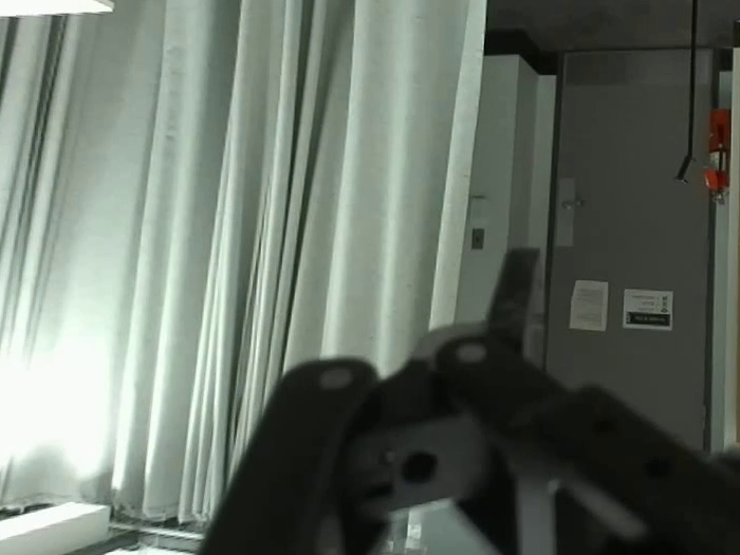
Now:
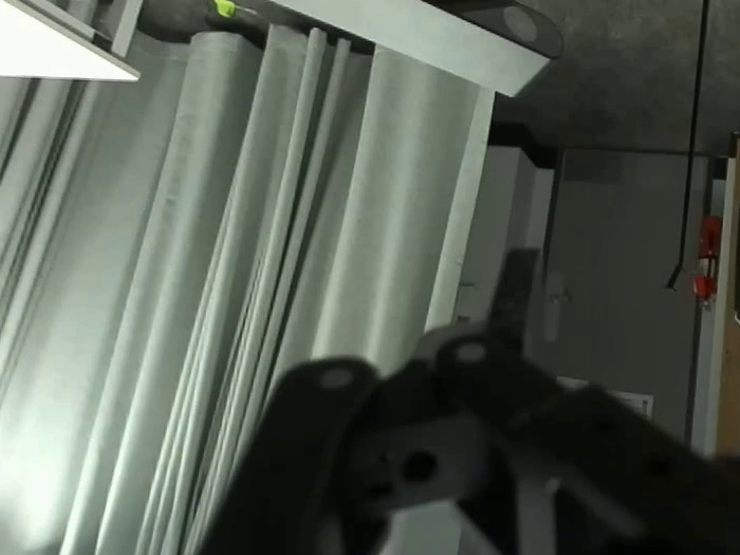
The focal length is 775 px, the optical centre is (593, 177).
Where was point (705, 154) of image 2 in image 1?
[709, 46]
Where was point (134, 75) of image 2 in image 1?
[108, 6]
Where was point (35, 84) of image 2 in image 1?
[13, 25]
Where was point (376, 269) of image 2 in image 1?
[384, 188]
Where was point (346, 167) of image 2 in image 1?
[342, 88]
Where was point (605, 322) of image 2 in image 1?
[620, 225]
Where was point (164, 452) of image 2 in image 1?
[197, 386]
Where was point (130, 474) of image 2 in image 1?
[168, 405]
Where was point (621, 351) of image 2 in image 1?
[638, 252]
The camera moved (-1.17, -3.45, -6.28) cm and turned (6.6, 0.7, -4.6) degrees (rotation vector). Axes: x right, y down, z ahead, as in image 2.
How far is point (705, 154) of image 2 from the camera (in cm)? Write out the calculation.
In image 1: (709, 46)
Lens distortion: small
Corrected for the turn = (709, 46) rotated by (-6.6, -0.7, 4.6) degrees = (704, 146)
Disparity in y = 146 − 154 = -8 px, too small to triangulate
Estimated depth ≈ 389.8 cm
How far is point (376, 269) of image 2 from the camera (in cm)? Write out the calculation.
In image 1: (384, 188)
Lens distortion: small
Corrected for the turn = (384, 188) rotated by (-6.6, -0.7, 4.6) degrees = (368, 260)
Disparity in y = 260 − 269 = -9 px, too small to triangulate
Estimated depth ≈ 286.4 cm
